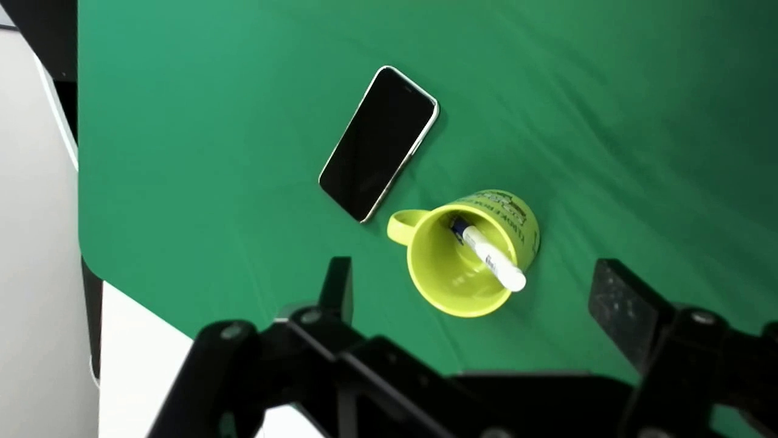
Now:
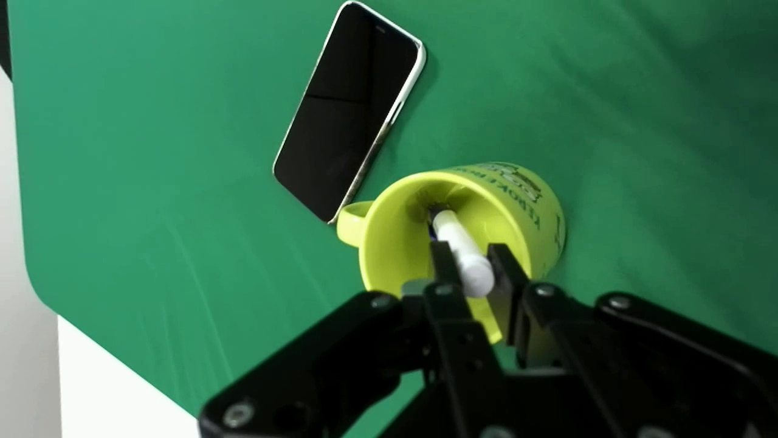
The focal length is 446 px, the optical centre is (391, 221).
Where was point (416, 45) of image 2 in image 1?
[433, 102]
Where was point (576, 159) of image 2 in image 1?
[536, 189]
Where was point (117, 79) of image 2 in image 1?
[183, 98]
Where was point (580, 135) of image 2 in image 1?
[539, 174]
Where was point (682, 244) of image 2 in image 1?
[599, 247]
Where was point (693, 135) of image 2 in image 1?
[607, 180]
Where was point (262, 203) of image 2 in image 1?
[307, 204]
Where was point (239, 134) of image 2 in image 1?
[291, 151]
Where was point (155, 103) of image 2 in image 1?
[218, 120]
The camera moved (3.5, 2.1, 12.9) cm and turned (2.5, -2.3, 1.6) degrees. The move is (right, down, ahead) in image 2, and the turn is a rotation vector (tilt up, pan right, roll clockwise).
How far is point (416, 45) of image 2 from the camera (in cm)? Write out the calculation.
In image 1: (433, 102)
Lens distortion: small
With the camera's turn undone = (433, 102) rotated by (-2.5, 2.3, -1.6) degrees = (448, 121)
Parallax in y = 121 − 45 = 76 px
Pixels from centre = 121 − 221 = -100 px
Depth = (focal length × move down − pixels from centre × move ahead) / parallax = (446 × 2.1 − (-100) × 12.9) / 76 = (936.6 − (-1290)) / 76 = 2226.6 / 76 = 29.3 cm
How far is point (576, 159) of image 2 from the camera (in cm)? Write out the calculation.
In image 1: (536, 189)
Lens distortion: small
With the camera's turn undone = (536, 189) rotated by (-2.5, 2.3, -1.6) degrees = (555, 204)
Parallax in y = 204 − 159 = 45 px
Pixels from centre = 204 − 221 = -17 px
Depth = (focal length × move down − pixels from centre × move ahead) / parallax = (446 × 2.1 − (-17) × 12.9) / 45 = (936.6 − (-219.3)) / 45 = 1155.9 / 45 = 25.7 cm
